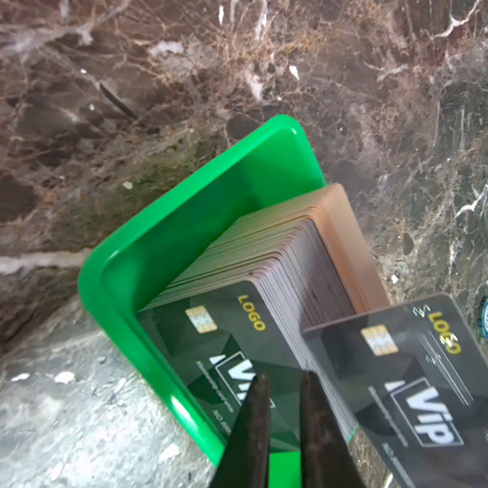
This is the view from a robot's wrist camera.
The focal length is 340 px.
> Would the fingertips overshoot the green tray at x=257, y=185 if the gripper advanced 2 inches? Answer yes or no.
no
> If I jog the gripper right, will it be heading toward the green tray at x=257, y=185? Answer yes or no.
no
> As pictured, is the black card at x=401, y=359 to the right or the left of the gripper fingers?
right
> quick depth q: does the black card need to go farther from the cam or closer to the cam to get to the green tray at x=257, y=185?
farther
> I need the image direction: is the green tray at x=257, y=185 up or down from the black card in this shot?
up
